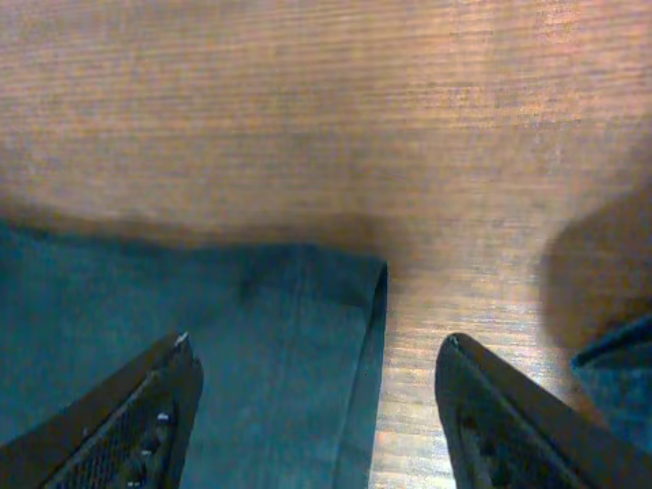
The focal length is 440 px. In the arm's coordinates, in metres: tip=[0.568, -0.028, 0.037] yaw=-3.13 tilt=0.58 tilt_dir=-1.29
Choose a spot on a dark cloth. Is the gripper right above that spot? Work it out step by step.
Dark cloth: pixel (25, 310)
Going straight down, the gripper lands at: (337, 374)
Offset right in the picture ≈ -0.112 m
Offset up in the picture ≈ 0.017 m
Picture right, in the arm's axes = (cos(yaw), sin(yaw)) = (cos(-3.13), sin(-3.13)) = (-1.000, -0.012)
Picture up, in the arm's axes = (-sin(yaw), cos(yaw)) = (0.012, -1.000)
Move = offset right · picture right + offset up · picture up = -0.112 · (-1.000, -0.012) + 0.017 · (0.012, -1.000) = (0.112, -0.016) m
New position = tip + move = (0.568, -0.028) + (0.112, -0.016) = (0.680, -0.044) m
Distance to move = √(0.112² + (-0.016)²) = 0.113 m
Lined up (within 0.02 m)? 0.113 ≥ 0.02, so no
